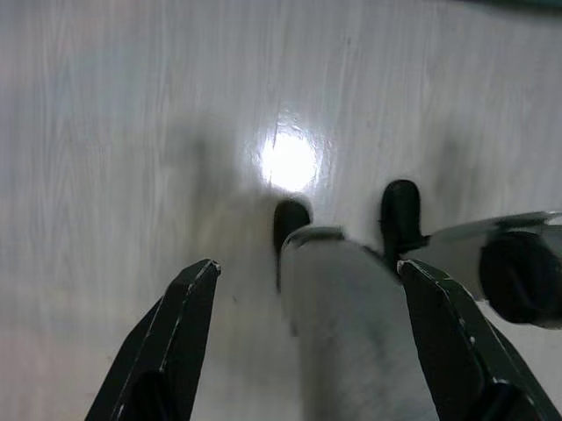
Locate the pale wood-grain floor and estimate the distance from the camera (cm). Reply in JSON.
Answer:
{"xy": [104, 132], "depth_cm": 60.5}

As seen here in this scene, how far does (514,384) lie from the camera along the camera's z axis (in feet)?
0.214

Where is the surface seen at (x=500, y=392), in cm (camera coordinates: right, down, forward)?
(4.0, 3.4, 6.7)

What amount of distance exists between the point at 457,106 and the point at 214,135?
0.430m

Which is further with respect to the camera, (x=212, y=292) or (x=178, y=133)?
(x=178, y=133)

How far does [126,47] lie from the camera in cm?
58.7

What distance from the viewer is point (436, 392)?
8.4 cm

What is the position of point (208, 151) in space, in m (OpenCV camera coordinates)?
(-0.132, -0.101, 0.617)

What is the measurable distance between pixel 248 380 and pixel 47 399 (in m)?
0.387

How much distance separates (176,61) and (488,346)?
627 millimetres

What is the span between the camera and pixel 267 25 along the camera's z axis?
58.9cm

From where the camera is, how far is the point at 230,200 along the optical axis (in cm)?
63.3

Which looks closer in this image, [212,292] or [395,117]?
[212,292]

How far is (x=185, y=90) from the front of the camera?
0.599 metres

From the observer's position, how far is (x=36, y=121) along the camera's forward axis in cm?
59.8

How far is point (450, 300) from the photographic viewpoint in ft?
0.275

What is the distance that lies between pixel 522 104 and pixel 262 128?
1.533ft
